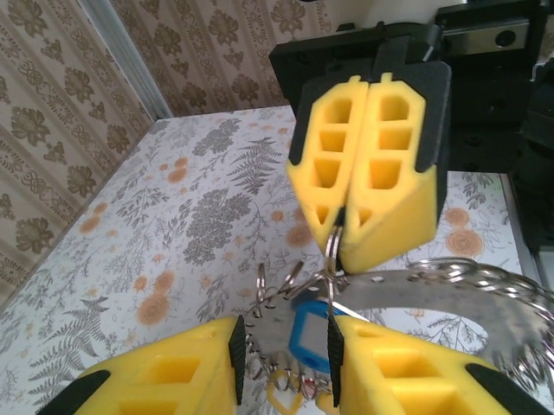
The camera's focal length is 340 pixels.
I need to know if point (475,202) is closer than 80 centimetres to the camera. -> yes
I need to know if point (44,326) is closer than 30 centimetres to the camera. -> no
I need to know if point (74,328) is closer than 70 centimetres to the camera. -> yes
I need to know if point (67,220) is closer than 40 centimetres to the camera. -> no
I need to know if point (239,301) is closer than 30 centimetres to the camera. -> no
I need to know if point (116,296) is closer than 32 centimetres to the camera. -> no
